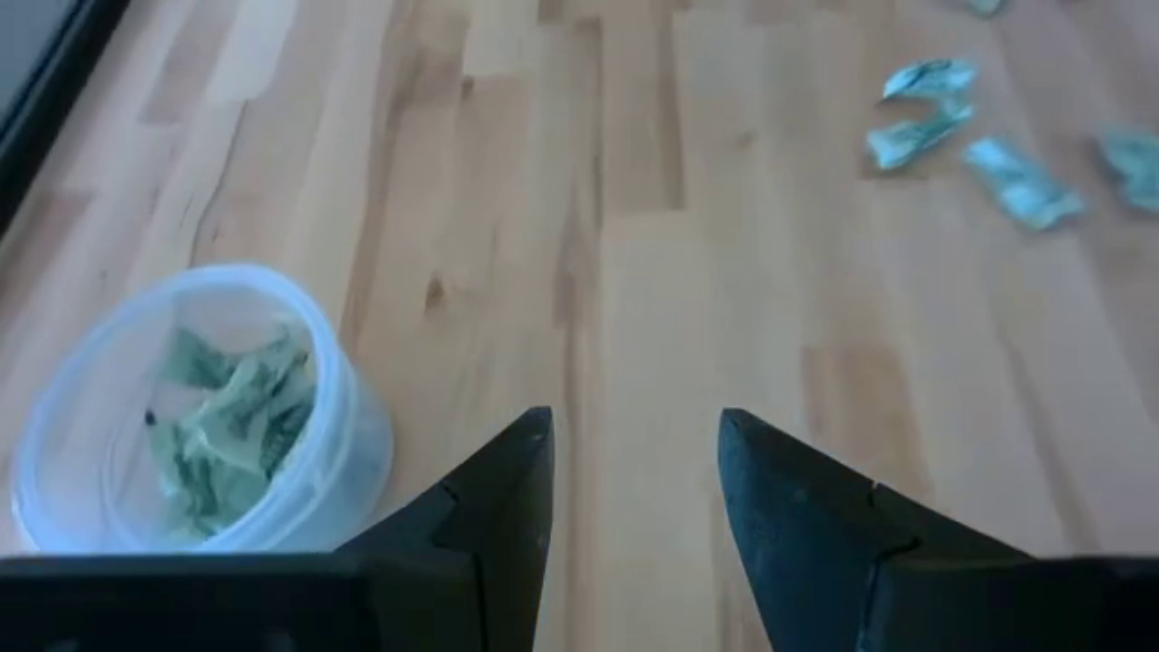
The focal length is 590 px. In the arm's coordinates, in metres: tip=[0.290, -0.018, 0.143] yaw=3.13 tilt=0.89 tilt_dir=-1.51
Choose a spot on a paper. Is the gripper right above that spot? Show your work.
Paper: pixel (1036, 200)
Going straight down, the gripper lands at: (645, 561)
Error right in the image ≈ 0.190 m
Error up in the image ≈ 0.151 m
Image right, in the arm's axes = (cos(yaw), sin(yaw)) = (cos(3.13), sin(3.13)) = (-1.000, 0.012)
Image up, in the arm's axes = (-sin(yaw), cos(yaw)) = (-0.012, -1.000)
Move = error right * image right + error up * image up = 0.190 * (-1.000, 0.012) + 0.151 * (-0.012, -1.000) = (-0.192, -0.149) m
Target = tip + move = (0.290, -0.018) + (-0.192, -0.149) = (0.098, -0.167) m
Length of the move = sqrt((-0.192)^2 + (-0.149)^2) = 0.243 m
Lined up (within 0.02 m)? 0.243 >= 0.02, so no
